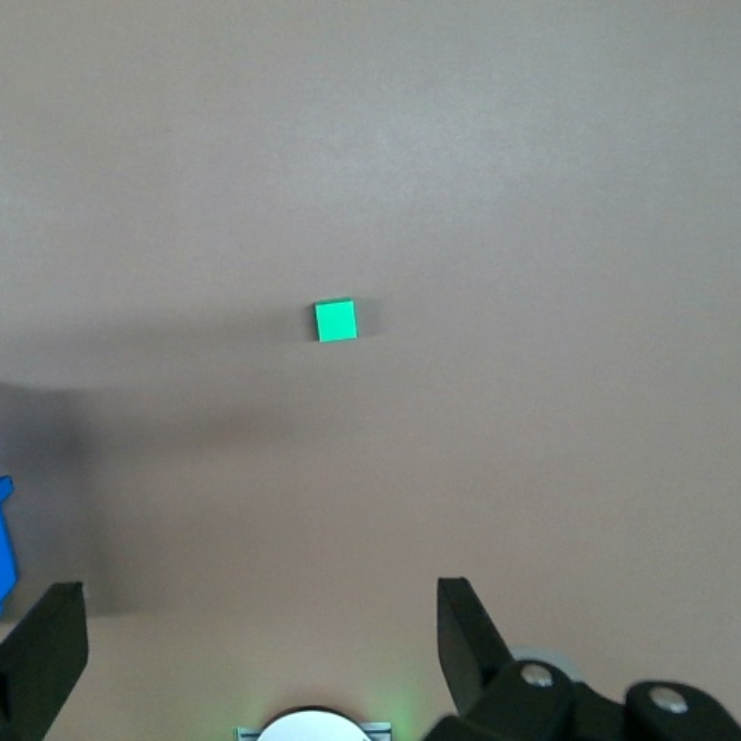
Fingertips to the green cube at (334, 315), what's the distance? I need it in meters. 0.415
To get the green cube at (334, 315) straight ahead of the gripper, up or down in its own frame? up
